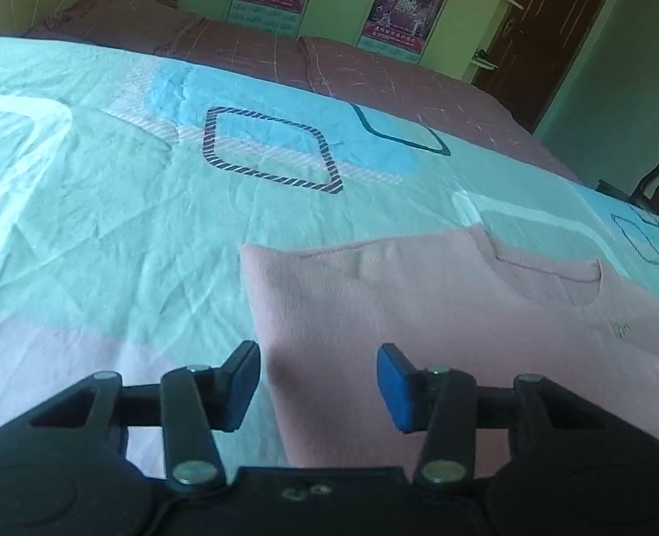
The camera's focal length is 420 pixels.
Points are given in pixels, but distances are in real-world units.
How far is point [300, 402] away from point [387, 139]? Approximately 31.3 centimeters
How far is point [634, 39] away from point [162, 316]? Approximately 369.2 centimeters
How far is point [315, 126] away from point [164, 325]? Approximately 26.1 centimeters
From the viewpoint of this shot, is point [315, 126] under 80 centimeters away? Yes
